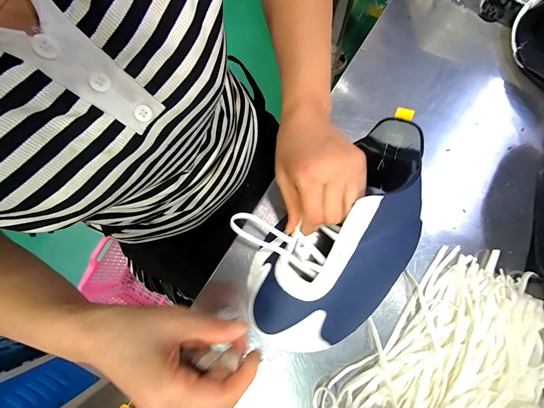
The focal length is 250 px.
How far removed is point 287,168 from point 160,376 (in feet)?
0.599

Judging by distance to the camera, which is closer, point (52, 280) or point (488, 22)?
point (52, 280)

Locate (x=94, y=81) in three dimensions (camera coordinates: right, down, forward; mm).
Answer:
(-108, -74, 151)

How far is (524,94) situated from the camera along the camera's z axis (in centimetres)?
35.9

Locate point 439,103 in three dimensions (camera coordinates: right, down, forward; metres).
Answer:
(0.232, -0.139, 0.343)

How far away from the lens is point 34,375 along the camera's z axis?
61.1 centimetres

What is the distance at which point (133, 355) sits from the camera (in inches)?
6.69

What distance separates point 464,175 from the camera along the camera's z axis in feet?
1.055

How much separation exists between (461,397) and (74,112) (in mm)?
412

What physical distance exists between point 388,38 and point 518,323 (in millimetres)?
408

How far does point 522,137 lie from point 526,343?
25.6 cm

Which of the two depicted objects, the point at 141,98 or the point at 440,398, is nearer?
the point at 141,98

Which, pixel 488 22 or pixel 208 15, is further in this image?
pixel 488 22

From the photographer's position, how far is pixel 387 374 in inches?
10.27

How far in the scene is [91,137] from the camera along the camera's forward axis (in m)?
0.162

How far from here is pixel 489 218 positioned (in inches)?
12.36

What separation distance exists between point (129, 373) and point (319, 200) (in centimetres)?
18.7

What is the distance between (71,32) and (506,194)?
45.4 centimetres

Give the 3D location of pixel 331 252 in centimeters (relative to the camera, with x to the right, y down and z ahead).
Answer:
(5.5, 4.5, 23.2)

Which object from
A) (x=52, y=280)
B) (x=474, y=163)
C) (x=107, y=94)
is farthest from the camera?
(x=474, y=163)

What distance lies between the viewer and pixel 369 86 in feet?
1.163

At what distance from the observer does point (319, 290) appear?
0.233 m

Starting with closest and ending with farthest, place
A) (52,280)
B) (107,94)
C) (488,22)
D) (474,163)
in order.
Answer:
(107,94) → (52,280) → (474,163) → (488,22)
